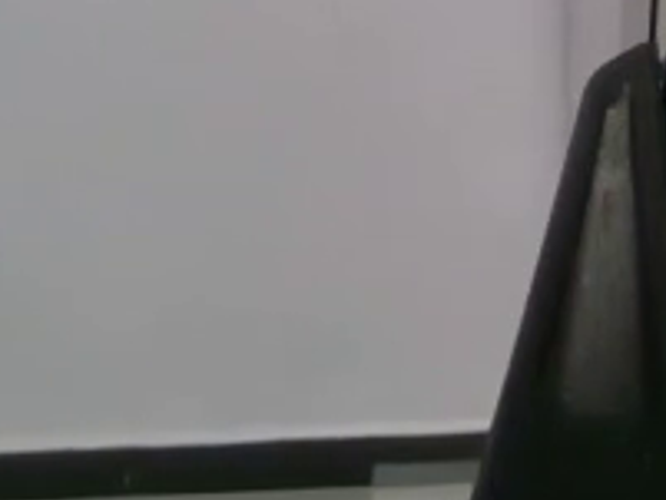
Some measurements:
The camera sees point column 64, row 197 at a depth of 67.5 centimeters.
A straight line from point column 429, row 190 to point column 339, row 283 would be 9.8 centimeters long.
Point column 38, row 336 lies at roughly 76.4 centimeters from the camera.
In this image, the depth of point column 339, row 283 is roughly 70.7 centimeters.
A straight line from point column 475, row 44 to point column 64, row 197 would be 26.1 centimeters long.
